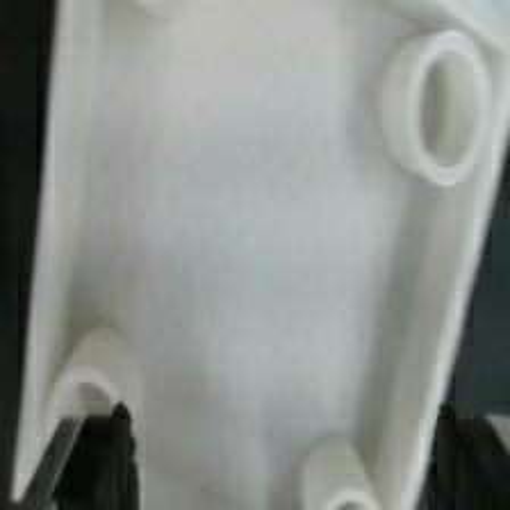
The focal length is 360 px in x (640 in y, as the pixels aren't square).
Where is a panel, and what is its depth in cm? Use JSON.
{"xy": [251, 228], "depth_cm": 17.2}
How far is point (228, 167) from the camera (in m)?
0.168
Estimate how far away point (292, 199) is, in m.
0.172
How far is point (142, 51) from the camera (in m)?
0.159
